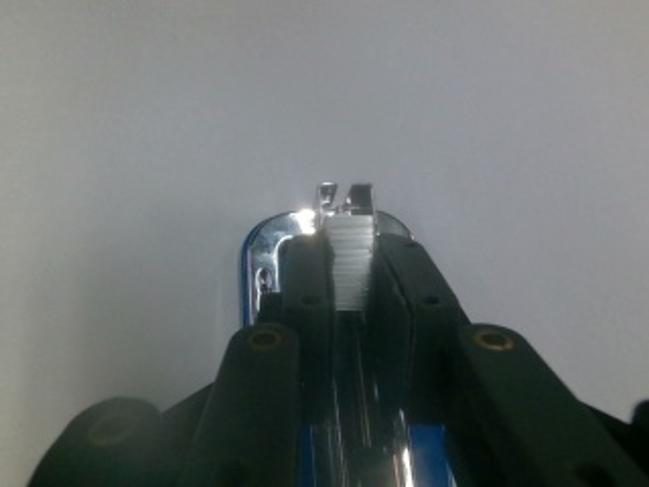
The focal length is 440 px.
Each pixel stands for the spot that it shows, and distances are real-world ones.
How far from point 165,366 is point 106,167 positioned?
75 mm

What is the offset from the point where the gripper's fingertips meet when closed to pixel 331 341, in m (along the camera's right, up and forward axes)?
(-0.004, -0.010, -0.037)

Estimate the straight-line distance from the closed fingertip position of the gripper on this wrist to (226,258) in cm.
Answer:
5.2

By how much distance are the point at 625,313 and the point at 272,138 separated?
0.463 ft

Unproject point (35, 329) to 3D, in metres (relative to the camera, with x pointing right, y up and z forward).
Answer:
(-0.089, -0.026, 0.132)

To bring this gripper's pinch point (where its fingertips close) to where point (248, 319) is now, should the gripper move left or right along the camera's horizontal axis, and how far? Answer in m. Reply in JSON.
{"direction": "left", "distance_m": 0.027}

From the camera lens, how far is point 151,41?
0.179 metres

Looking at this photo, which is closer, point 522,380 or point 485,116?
point 522,380

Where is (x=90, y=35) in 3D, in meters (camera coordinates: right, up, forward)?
(-0.096, 0.086, 0.177)

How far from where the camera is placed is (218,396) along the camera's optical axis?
0.057 metres

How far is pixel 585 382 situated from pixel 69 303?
0.549 ft

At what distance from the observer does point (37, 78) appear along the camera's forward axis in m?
0.166

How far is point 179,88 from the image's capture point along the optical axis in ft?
0.563

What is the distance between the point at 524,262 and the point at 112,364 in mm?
141

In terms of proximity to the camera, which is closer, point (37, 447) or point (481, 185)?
point (37, 447)

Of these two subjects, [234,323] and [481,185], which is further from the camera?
[481,185]

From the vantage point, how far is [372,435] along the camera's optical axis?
0.289 ft

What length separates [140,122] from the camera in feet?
0.536

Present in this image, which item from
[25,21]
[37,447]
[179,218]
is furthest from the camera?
[25,21]

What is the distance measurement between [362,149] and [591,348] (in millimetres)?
106

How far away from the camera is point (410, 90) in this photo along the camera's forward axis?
184 millimetres

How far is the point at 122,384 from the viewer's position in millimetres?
129

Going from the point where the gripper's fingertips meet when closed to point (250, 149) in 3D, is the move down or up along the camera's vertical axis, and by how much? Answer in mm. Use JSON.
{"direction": "up", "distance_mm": 42}

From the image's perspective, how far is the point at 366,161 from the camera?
16.8 centimetres

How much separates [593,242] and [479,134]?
2.32 inches

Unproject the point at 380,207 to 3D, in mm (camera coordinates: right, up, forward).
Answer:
(20, 13, 161)

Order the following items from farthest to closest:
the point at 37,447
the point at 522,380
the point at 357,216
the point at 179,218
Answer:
1. the point at 179,218
2. the point at 37,447
3. the point at 357,216
4. the point at 522,380
